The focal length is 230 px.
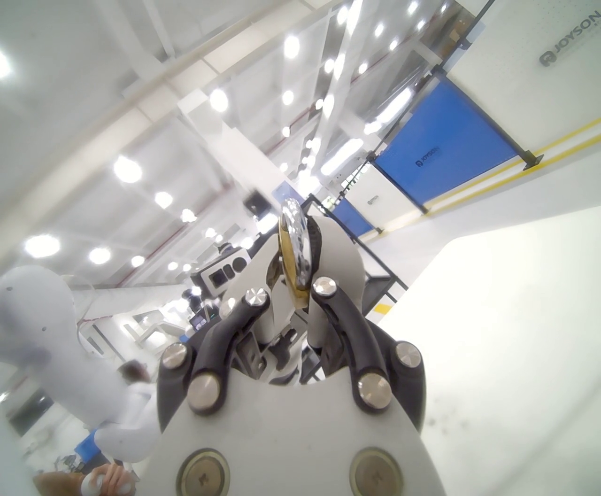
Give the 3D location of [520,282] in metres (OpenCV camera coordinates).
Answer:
(0.362, 0.070, 0.351)

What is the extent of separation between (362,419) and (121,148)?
4.263 metres

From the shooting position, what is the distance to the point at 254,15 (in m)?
3.430

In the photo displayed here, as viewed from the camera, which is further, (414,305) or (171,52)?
(171,52)

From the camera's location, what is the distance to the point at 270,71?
4.236 metres

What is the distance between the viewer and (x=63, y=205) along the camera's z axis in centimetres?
307.5

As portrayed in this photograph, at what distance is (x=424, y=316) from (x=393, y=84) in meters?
8.118

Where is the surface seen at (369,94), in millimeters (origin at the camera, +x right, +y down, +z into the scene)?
(2076, -4261, 6446)

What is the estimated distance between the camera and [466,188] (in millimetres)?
2589

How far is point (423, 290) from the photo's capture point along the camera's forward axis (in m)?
0.575

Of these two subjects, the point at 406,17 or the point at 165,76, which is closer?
the point at 165,76

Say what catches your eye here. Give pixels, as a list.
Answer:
- chrome shackle [294, 235]

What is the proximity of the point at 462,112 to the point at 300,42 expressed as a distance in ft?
12.137

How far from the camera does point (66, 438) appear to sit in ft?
10.951

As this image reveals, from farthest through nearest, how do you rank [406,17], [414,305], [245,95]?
[406,17] > [245,95] > [414,305]

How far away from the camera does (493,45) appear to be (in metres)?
1.474

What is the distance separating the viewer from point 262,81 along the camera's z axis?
4.295m

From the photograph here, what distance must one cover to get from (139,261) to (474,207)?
6.895m
